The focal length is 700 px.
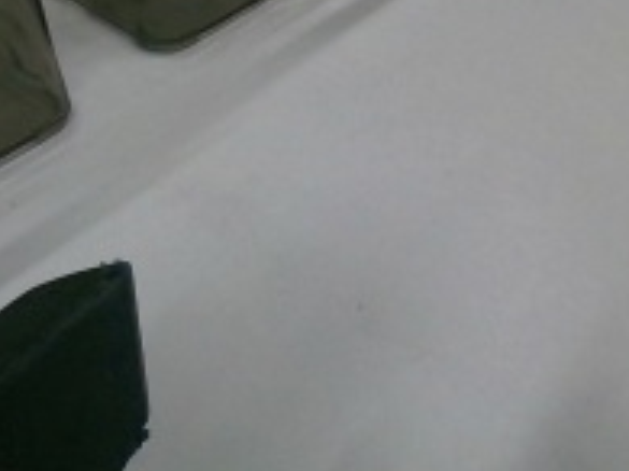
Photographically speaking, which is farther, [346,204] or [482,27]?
[482,27]

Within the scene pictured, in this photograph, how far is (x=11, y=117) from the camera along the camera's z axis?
0.603ft

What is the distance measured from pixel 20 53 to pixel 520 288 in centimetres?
13.2

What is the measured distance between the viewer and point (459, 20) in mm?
239

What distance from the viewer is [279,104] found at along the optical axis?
206 mm

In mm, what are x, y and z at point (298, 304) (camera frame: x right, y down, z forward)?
(-3, 16, 163)

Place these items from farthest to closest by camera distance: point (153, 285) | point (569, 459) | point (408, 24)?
point (408, 24), point (153, 285), point (569, 459)

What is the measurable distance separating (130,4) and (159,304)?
0.320ft

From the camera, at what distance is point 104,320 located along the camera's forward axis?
0.080 m

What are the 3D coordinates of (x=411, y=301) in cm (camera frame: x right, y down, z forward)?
(2.3, 1.6, 16.4)

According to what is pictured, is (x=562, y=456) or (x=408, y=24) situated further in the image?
(x=408, y=24)

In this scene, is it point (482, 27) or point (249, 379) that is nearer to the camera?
point (249, 379)

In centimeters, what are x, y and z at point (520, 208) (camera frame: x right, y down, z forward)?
(5.6, -0.7, 18.4)

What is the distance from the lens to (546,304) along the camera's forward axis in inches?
6.48

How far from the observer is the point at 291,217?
0.180 metres

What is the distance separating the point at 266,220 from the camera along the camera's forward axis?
0.179m

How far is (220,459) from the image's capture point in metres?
0.140

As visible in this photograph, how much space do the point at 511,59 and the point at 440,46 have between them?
0.079 ft

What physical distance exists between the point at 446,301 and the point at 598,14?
0.482ft

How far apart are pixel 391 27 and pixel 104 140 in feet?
0.329

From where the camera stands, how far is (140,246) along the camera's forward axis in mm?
173

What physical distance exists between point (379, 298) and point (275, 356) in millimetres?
28

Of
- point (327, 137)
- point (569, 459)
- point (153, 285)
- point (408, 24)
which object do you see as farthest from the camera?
point (408, 24)
